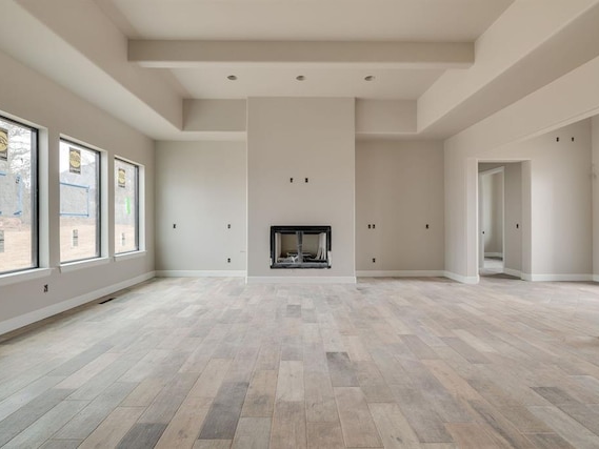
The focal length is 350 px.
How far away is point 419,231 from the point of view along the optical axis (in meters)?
7.25

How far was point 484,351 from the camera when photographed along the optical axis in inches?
116

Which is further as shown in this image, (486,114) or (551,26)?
(486,114)

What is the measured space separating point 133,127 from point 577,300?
295 inches

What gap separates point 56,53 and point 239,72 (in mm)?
2451

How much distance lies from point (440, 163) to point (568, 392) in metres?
5.71

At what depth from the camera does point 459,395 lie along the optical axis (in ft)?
7.14

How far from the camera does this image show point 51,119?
4089 millimetres

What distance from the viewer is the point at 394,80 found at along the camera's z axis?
18.2ft

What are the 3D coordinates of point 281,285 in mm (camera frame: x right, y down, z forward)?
(-310, 1056, 6054)

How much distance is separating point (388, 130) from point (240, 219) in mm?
3381

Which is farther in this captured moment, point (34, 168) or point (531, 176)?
point (531, 176)

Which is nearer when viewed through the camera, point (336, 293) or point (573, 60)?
point (573, 60)

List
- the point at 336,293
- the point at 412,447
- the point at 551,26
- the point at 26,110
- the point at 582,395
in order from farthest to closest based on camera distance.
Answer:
the point at 336,293, the point at 26,110, the point at 551,26, the point at 582,395, the point at 412,447

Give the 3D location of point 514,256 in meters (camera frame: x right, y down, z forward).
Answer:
(4.51, 0.66, 7.36)

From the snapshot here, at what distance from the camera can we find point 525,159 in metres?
6.60

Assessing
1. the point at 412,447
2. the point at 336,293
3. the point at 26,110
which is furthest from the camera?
the point at 336,293

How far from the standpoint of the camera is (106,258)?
535 centimetres

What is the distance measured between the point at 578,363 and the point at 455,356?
0.90 m

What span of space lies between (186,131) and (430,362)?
5.68m

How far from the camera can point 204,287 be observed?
19.5 ft

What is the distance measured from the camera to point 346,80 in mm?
5540

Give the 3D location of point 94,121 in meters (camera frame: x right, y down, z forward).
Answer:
(-2.94, -1.48, 5.00)
